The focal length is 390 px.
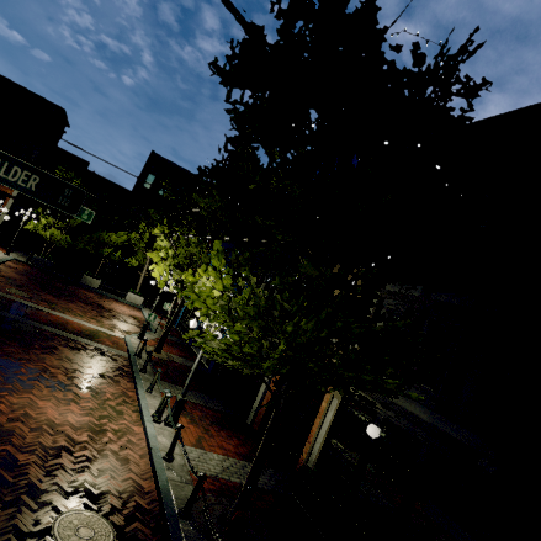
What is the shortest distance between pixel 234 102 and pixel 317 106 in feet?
5.14

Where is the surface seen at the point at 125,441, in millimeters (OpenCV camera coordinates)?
(-3601, 4222, 9944)

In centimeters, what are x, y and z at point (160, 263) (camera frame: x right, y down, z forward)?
(-544, -42, 1953)

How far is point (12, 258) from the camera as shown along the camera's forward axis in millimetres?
27470

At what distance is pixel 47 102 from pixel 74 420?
32087 millimetres

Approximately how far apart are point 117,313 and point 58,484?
19.3m

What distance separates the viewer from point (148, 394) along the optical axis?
43.9 feet

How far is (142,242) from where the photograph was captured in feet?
102

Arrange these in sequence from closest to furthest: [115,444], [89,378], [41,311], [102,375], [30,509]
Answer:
[30,509] < [115,444] < [89,378] < [102,375] < [41,311]

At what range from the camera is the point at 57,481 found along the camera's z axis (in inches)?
291

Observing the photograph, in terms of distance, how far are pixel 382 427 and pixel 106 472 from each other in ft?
21.1

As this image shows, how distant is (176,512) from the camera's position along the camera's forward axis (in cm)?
791

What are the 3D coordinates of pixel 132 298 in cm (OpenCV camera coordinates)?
(-1109, 220, 3168)

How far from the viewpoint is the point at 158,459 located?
31.3ft

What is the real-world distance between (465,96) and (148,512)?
34.1 feet

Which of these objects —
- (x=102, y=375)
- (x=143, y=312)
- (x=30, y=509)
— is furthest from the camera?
(x=143, y=312)

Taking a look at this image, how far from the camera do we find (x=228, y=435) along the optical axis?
518 inches

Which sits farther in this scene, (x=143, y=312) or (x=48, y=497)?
(x=143, y=312)

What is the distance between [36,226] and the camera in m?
29.3

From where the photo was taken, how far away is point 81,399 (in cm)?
1111

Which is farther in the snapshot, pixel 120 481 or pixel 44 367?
pixel 44 367

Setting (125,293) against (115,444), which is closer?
(115,444)

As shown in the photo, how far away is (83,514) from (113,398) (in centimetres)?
555
